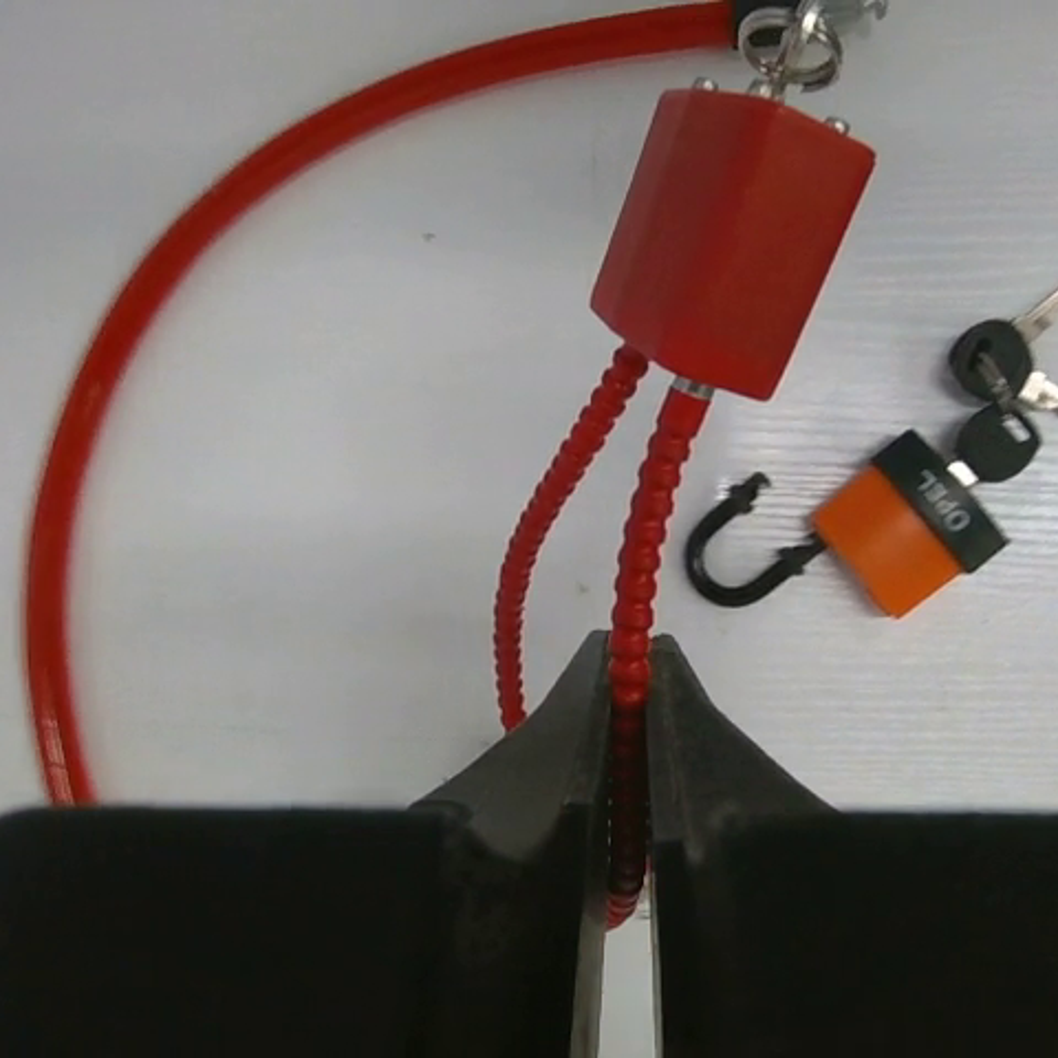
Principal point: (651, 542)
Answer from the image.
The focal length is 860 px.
> Write the position of the red lock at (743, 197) relative to the camera as x, y, z, in mm, using the axes x right, y up, z backward.
(10, 36, -89)
> How many mm is the key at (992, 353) from the camera along each axis? The axes are x right, y up, z backward; give signed x, y, z.
(105, 58, -261)
